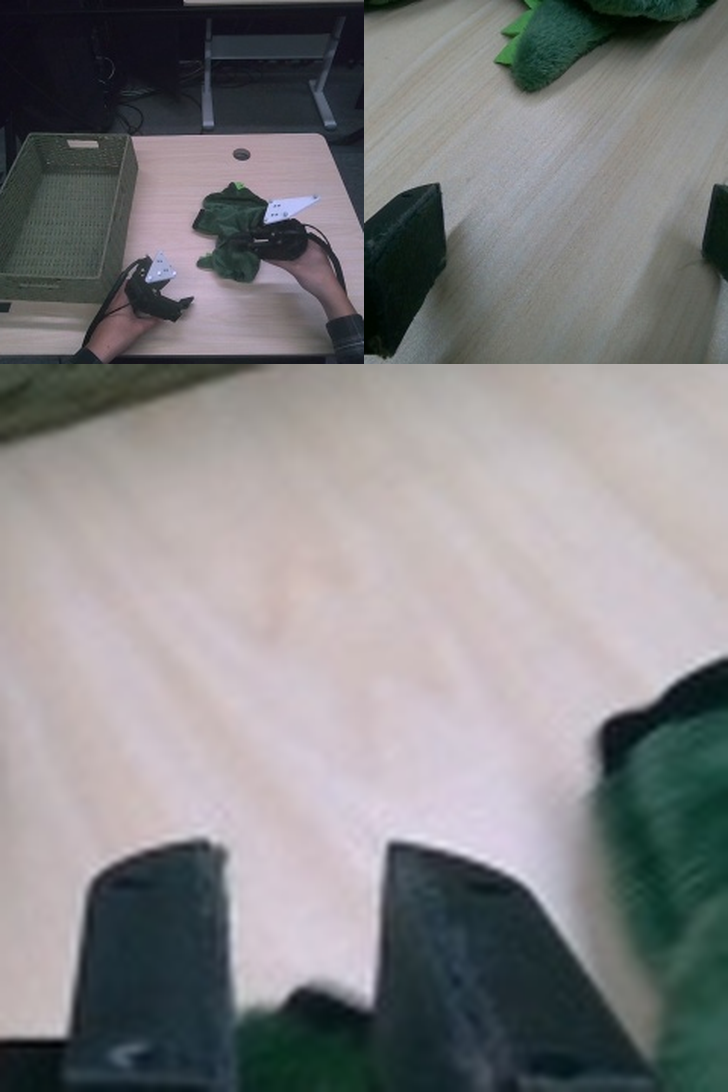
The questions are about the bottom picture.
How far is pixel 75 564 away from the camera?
0.300m

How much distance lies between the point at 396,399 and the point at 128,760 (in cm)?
12.5

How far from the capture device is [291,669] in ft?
0.906

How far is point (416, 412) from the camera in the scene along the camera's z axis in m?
0.336

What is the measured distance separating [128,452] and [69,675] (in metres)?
0.074

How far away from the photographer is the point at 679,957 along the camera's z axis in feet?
0.606

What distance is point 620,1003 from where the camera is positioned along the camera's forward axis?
0.728 ft

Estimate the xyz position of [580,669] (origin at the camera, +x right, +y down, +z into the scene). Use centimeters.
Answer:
(3.9, -1.0, 27.5)

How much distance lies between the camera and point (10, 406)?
32.4 cm

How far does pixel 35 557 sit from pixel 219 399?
0.067 metres

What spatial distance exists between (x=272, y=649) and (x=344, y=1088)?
10.7cm

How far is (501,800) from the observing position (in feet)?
0.828

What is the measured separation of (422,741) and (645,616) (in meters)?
0.054

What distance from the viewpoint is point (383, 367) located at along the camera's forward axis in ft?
1.146

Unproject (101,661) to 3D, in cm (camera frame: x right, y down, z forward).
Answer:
(-5.2, -1.3, 27.8)

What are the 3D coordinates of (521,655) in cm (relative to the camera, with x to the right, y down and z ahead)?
(2.8, -1.3, 27.7)

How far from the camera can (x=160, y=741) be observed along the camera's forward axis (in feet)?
0.861
